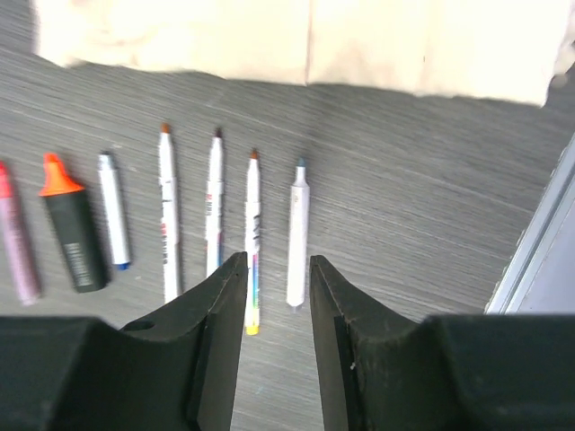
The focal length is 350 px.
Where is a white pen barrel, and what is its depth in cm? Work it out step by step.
Pixel: (300, 193)
Edge pixels: (295, 306), (300, 187)
Size in the image = sqrt((300 - 295)**2 + (306 - 187)**2) = 119 px
Physical size ~ 8.7 cm
Depth = focal length * physical size / size in the image = 350 * 8.7 / 119 = 25.6 cm
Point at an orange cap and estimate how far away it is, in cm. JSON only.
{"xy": [58, 183], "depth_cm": 23.3}
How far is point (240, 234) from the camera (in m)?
0.255
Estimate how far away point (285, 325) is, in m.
0.271
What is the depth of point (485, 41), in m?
0.186
